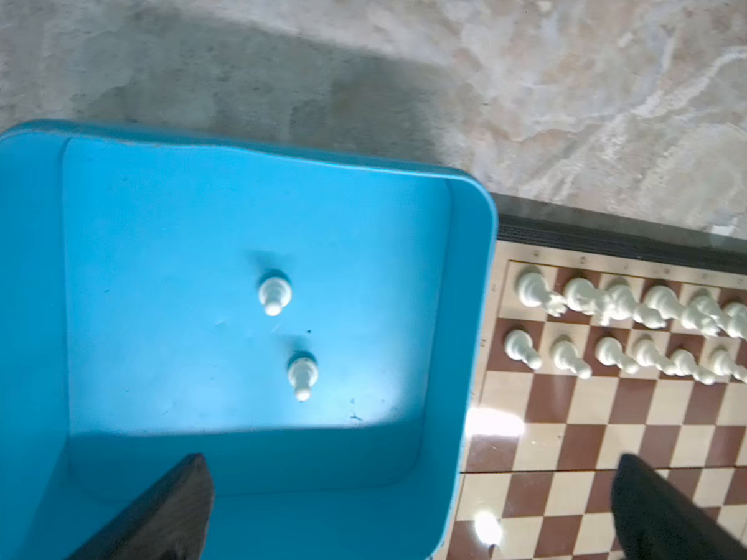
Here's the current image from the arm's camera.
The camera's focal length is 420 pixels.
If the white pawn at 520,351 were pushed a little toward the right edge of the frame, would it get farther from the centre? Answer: Yes.
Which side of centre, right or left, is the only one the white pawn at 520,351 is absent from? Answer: Left.
